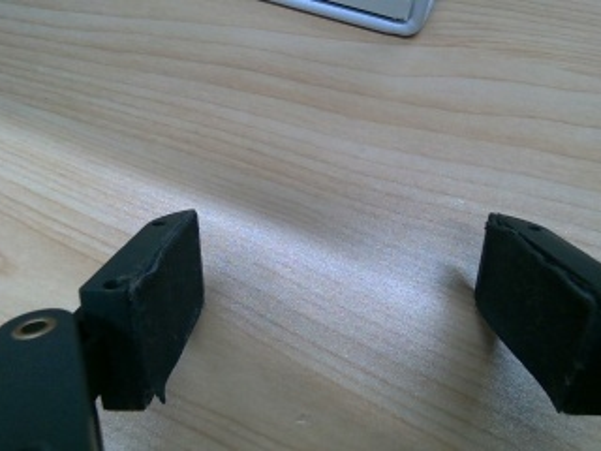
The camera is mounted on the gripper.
From where the camera stands, is point column 585, row 410 or point column 77, row 117 closer?
=> Point column 585, row 410
Can you tell me whether point column 528, row 425 or point column 553, row 32 is closer to the camera?
=> Point column 528, row 425
How far away does point column 136, row 419 sit from the point where this was shot? Use cm. Roughly is fine.
=> 9 cm
In this photo, does point column 337, row 391 lie less than 4.5 cm from the point the shot was taken from? (yes/no)
=> No
Estimate the distance between the camera and point column 322, row 42. Use cm. Roughly is fine.
=> 15 cm
